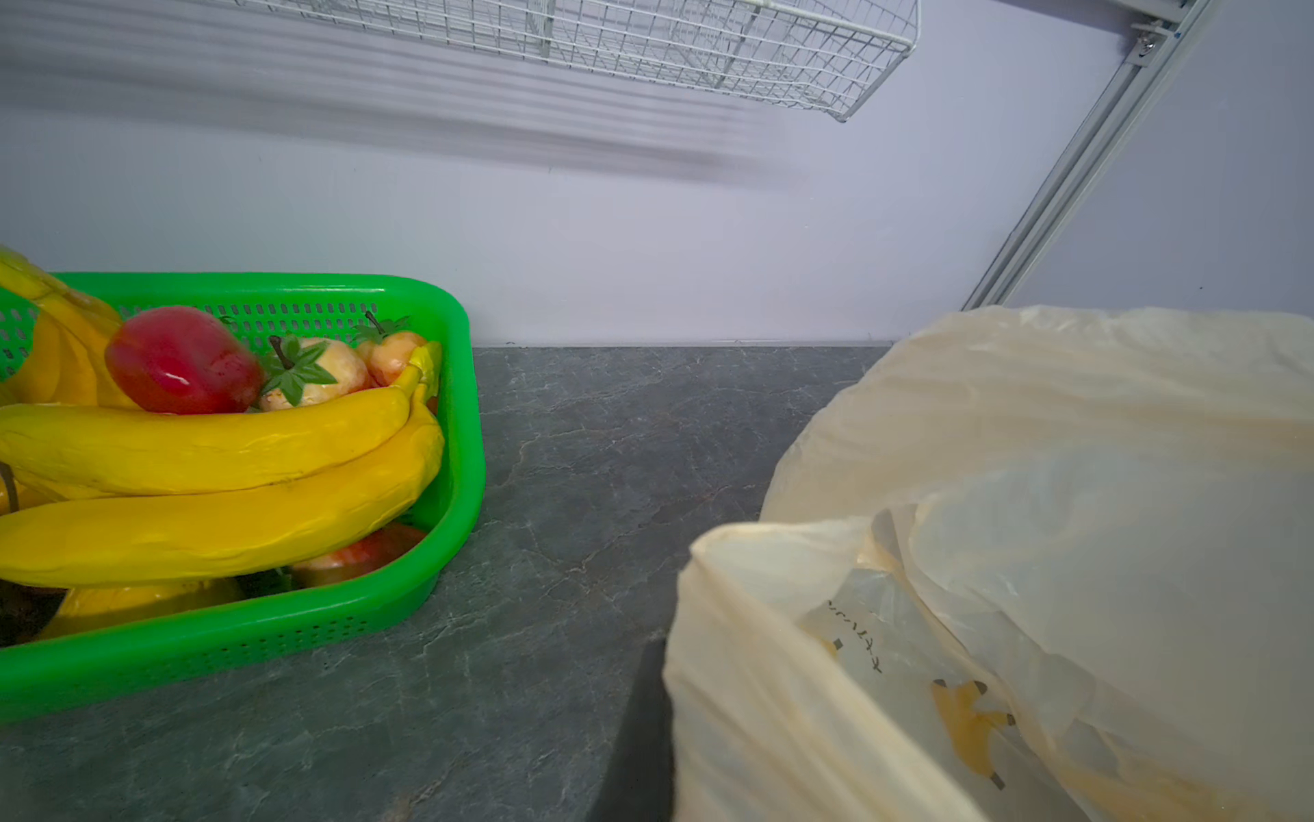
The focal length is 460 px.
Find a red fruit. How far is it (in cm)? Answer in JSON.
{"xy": [180, 364], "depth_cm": 22.1}
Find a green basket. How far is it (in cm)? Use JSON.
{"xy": [194, 631], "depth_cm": 18.1}
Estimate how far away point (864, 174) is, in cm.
52.1
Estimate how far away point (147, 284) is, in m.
0.32
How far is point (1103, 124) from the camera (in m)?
0.55
